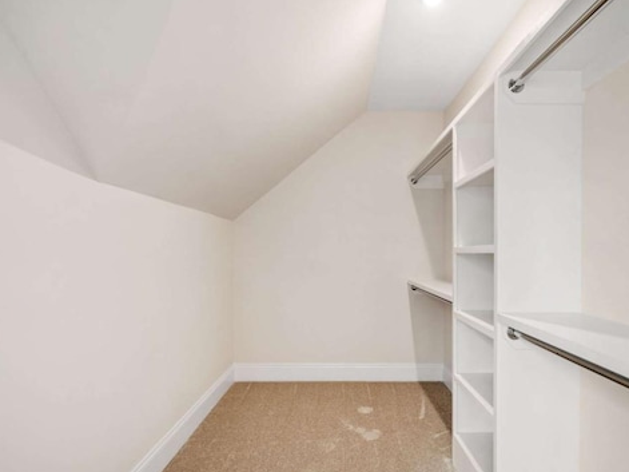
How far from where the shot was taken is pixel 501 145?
134 cm

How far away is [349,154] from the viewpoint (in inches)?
128

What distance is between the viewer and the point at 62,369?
1298 millimetres

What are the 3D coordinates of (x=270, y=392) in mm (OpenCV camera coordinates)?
(-323, 1189, 3001)

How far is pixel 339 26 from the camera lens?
1.72 m

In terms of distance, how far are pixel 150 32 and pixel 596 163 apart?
1411mm

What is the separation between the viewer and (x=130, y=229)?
5.65ft

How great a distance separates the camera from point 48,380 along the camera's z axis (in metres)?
1.24

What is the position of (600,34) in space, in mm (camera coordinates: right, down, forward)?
(812, -572, 1065)

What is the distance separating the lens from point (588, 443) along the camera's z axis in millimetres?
1248

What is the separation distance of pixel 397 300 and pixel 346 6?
2207 mm

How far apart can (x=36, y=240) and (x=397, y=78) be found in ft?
7.39

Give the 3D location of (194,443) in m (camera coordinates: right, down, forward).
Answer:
(-0.66, 1.15, 2.23)

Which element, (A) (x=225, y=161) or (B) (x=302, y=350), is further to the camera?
(B) (x=302, y=350)

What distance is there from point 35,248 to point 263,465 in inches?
56.5

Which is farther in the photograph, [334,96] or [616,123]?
[334,96]

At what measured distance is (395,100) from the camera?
3.04 metres

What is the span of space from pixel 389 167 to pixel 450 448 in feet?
6.86

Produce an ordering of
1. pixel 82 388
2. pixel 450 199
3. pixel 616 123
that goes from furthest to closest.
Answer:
pixel 450 199
pixel 82 388
pixel 616 123

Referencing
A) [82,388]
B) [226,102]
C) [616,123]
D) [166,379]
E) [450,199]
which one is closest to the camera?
[616,123]

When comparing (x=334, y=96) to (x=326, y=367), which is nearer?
(x=334, y=96)

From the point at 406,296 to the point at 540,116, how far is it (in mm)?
2055

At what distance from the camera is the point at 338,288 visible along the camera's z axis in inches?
128
